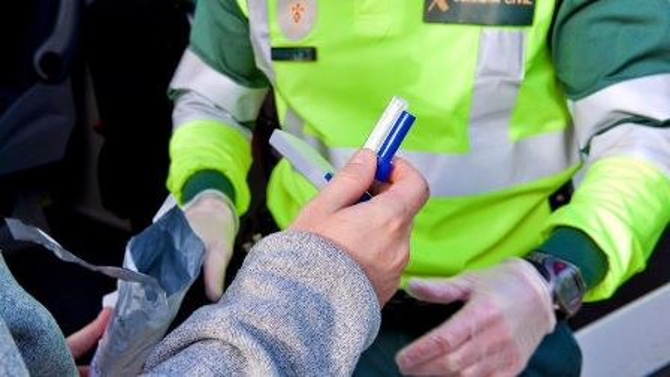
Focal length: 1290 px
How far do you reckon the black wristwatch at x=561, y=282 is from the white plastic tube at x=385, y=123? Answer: 224 mm
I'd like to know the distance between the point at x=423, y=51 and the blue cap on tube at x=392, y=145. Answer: 249 mm
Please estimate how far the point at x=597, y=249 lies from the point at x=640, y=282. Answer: 497 mm
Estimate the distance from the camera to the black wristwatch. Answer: 1033 mm
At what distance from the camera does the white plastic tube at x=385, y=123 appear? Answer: 914 mm
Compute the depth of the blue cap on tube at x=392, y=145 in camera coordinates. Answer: 913 mm
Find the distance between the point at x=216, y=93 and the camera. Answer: 1337 mm
